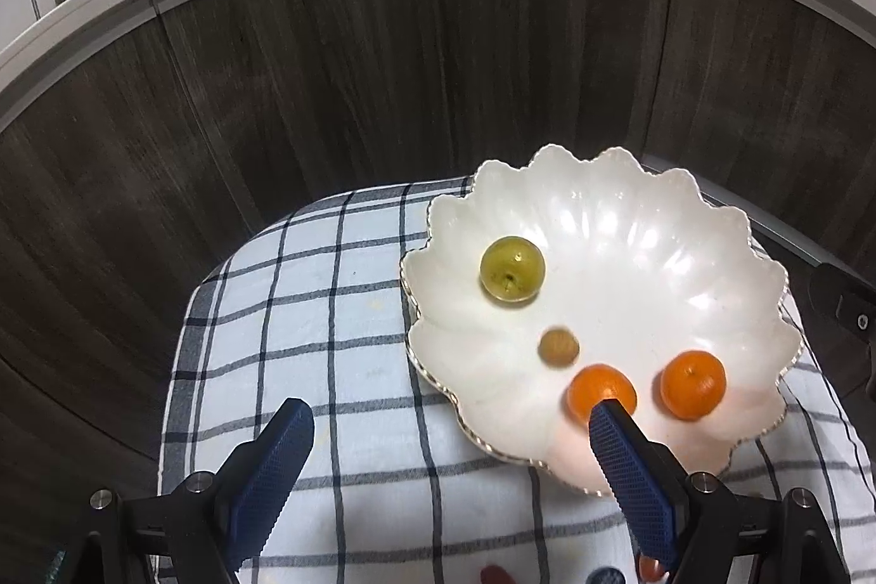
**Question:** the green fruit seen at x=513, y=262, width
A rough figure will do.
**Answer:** 5cm

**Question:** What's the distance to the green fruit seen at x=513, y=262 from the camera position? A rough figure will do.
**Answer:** 27cm

